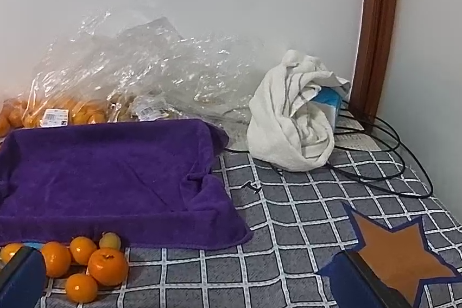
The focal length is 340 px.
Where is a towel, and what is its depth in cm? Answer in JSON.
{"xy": [143, 183], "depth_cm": 45.9}
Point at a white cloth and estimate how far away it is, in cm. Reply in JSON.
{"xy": [290, 134], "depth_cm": 45.1}
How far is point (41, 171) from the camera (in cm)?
48.6
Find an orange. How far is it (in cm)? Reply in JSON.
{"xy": [109, 266], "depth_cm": 32.1}
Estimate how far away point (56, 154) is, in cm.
52.1
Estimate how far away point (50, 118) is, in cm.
58.1
